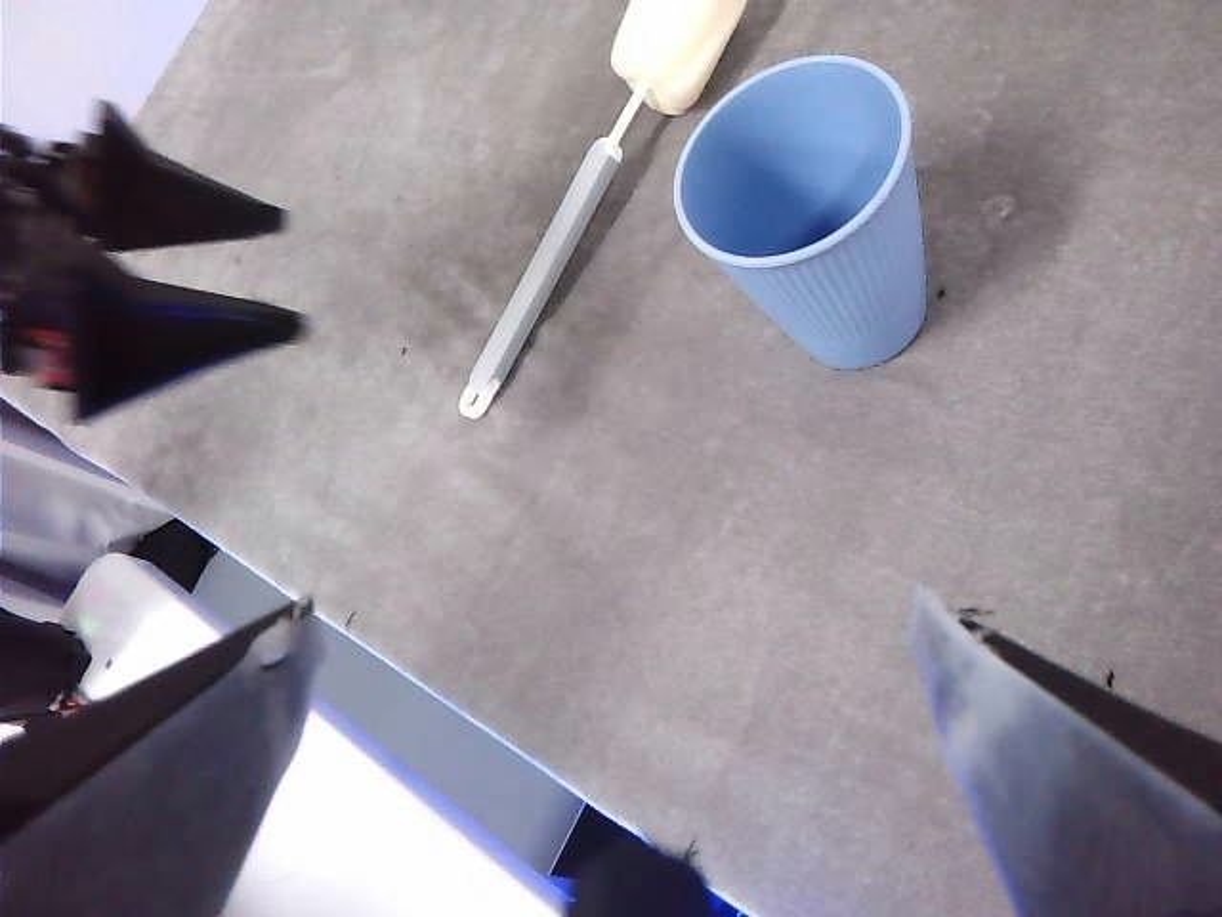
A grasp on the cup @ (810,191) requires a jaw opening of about 8.0 cm.
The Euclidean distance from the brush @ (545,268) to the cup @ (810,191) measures 16.4 cm.
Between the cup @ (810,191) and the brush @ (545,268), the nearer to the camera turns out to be the cup.
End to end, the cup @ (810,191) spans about 11.6 cm.
